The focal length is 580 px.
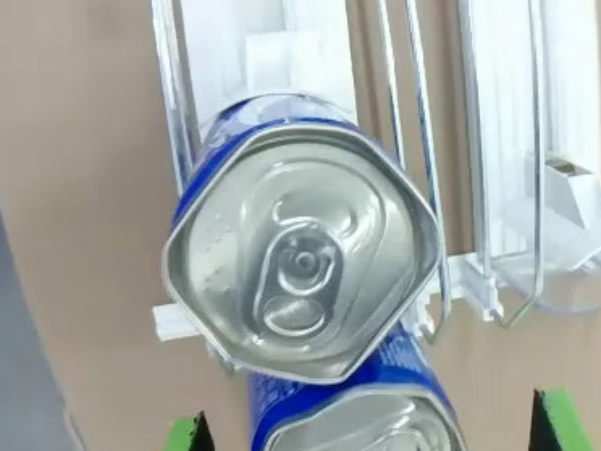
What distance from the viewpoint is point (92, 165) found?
241 mm

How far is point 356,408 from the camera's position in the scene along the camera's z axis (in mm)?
121

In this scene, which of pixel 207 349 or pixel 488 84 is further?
pixel 207 349

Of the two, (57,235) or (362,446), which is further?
(57,235)

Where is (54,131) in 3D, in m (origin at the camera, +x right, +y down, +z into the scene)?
(-0.107, -0.041, 0.236)

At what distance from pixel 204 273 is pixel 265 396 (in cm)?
4.1

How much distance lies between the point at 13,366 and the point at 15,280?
0.221 m

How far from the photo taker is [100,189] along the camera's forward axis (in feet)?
0.803

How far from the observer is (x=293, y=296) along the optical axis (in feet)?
0.367

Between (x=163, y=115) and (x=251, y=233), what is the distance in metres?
0.146

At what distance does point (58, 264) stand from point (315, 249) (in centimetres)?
18.3

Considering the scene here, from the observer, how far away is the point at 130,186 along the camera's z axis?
9.67 inches

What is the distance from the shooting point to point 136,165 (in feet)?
0.798

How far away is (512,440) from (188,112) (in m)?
0.250

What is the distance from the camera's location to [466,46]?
23.7 centimetres

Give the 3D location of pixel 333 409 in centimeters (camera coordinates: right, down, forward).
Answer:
(0.7, 3.9, 12.1)

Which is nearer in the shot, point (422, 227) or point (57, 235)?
point (422, 227)

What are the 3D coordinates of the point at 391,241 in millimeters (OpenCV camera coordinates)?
(18, 3, 112)

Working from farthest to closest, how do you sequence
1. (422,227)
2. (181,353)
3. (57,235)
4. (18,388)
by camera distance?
(18,388) > (181,353) > (57,235) > (422,227)

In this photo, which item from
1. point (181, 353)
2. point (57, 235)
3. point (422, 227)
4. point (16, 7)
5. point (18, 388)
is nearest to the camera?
point (422, 227)

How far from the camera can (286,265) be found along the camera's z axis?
110 mm

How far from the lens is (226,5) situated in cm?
22.4

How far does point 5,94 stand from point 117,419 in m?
0.165
